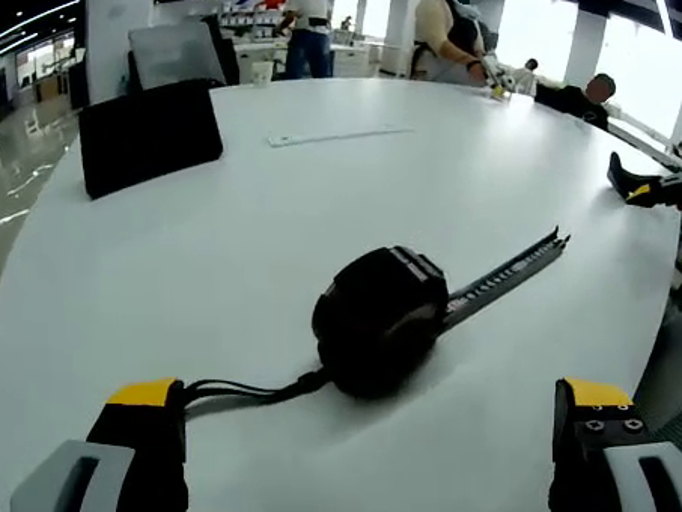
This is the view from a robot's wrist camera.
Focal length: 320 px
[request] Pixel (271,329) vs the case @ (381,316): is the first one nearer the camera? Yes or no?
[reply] No.
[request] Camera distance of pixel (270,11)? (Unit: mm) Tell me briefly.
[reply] From the viewpoint of this photo, pixel (270,11) is 4407 mm away.
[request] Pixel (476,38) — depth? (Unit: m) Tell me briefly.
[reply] The camera is separated from pixel (476,38) by 1.244 m.
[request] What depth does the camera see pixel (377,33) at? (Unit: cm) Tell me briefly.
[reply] The range from the camera to pixel (377,33) is 520.5 cm.
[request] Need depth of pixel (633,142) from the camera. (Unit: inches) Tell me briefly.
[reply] Along the camera's viewing axis, pixel (633,142) is 76.5 in out.
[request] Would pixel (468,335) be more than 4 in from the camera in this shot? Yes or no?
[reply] Yes.
